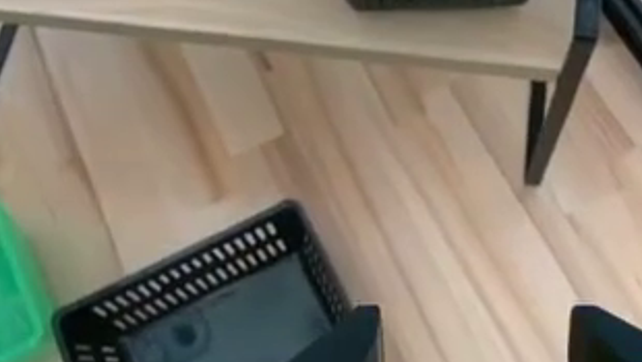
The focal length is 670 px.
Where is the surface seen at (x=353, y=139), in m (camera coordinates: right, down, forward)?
(0.024, -0.029, 0.477)

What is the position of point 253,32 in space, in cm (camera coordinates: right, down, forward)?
(-3.2, -7.3, 34.4)

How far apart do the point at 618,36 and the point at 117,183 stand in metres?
0.38

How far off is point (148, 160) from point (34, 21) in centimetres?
14.1

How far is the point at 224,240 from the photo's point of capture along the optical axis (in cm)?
40.7

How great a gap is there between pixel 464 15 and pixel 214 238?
0.631 feet

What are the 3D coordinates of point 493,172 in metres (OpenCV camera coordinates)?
(0.120, -0.006, 0.453)

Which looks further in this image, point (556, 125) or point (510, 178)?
point (510, 178)

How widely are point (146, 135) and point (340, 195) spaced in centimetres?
14.8

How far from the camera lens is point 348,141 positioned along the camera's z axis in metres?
0.48

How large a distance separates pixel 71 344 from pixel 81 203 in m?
0.12

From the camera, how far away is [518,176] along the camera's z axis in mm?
449

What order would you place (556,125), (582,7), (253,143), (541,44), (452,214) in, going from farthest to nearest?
(253,143), (452,214), (556,125), (541,44), (582,7)

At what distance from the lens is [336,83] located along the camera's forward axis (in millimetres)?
496

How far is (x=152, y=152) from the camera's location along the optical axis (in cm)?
49.5

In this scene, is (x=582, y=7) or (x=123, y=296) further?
(x=123, y=296)

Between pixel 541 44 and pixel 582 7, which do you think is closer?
pixel 582 7

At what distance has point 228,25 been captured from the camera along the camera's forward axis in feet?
1.14

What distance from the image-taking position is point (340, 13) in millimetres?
340

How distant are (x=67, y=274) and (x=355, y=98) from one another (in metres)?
0.23

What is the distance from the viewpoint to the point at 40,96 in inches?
20.68

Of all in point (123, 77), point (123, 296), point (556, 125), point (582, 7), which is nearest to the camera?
point (582, 7)

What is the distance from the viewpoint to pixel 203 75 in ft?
1.69
